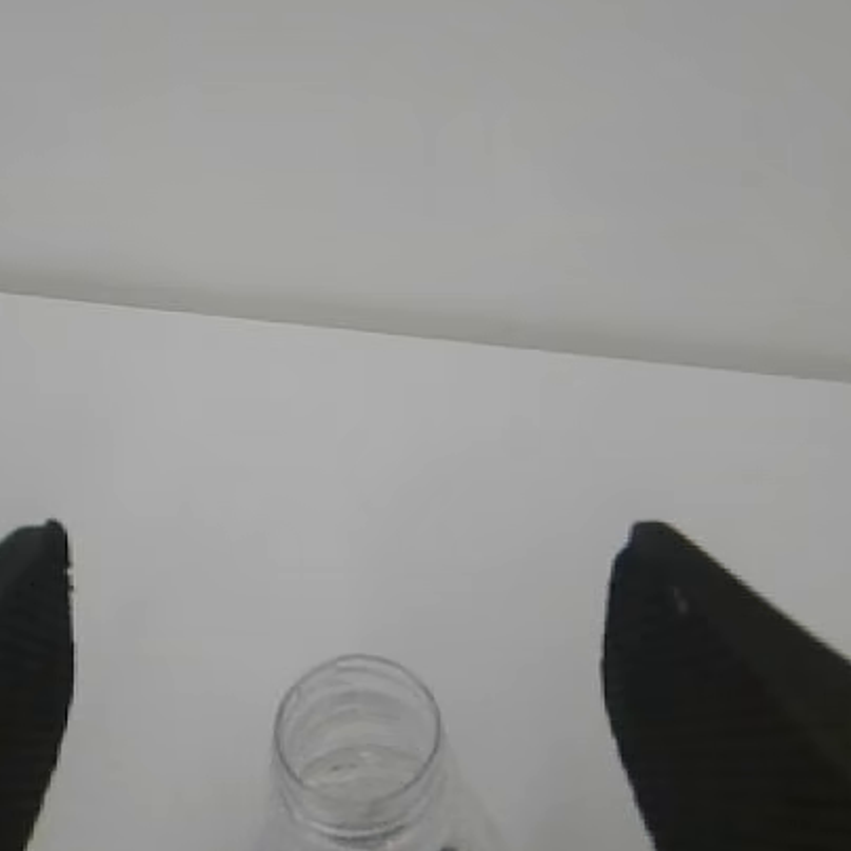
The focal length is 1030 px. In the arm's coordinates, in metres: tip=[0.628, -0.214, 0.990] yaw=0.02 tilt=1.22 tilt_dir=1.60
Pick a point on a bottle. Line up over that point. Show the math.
Bottle: pixel (371, 809)
Going straight down, the gripper lands at: (333, 820)
Gap right in the picture ≈ 0.007 m
Gap up in the picture ≈ 0.002 m
Picture right, in the arm's axes = (cos(yaw), sin(yaw)) = (cos(0.02), sin(0.02)) = (1.000, 0.020)
Picture up, in the arm's axes = (-sin(yaw), cos(yaw)) = (-0.020, 1.000)
Move = gap right * picture right + gap up * picture up = 0.007 * (1.000, 0.020) + 0.002 * (-0.020, 1.000) = (0.007, 0.002) m
New position = tip + move = (0.628, -0.214) + (0.007, 0.002) = (0.635, -0.212) m
Length of the move = sqrt(0.007^2 + 0.002^2) = 0.007 m
Lined up already (within 0.02 m)? 0.007 < 0.02, so yes
